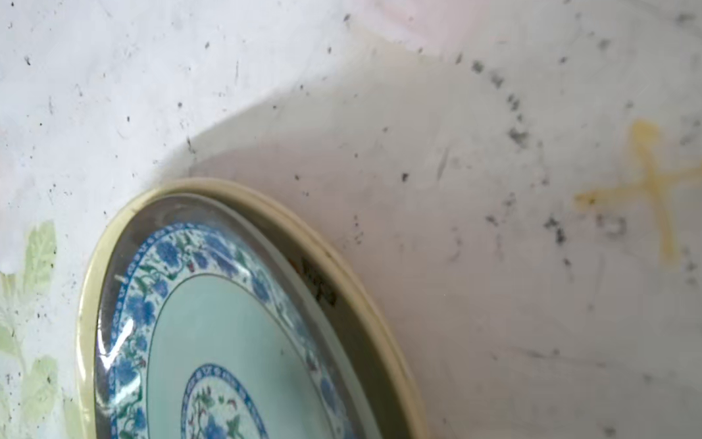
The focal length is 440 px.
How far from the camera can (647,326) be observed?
0.101 metres

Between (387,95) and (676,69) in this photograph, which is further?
(387,95)

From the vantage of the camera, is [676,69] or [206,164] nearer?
[676,69]

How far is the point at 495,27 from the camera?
0.109 m

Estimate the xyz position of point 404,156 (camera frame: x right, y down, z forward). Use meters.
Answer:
(0.013, -0.015, 0.120)

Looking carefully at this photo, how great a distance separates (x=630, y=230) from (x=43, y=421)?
28.2 cm

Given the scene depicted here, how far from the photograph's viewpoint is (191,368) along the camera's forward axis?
13.9 centimetres

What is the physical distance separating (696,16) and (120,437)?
203 mm

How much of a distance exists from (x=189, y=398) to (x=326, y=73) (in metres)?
0.107

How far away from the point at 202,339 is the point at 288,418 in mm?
38

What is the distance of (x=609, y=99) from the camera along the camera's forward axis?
0.101 metres

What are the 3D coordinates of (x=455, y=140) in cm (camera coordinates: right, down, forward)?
(2.5, -1.8, 11.4)

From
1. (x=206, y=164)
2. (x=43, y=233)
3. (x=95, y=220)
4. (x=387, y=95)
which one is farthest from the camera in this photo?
(x=43, y=233)

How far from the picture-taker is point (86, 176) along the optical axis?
0.189 m

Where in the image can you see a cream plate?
(372, 329)

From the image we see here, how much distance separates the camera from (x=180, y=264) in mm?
133

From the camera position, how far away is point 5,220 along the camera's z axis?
229 millimetres

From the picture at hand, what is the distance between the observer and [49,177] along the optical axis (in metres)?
0.203
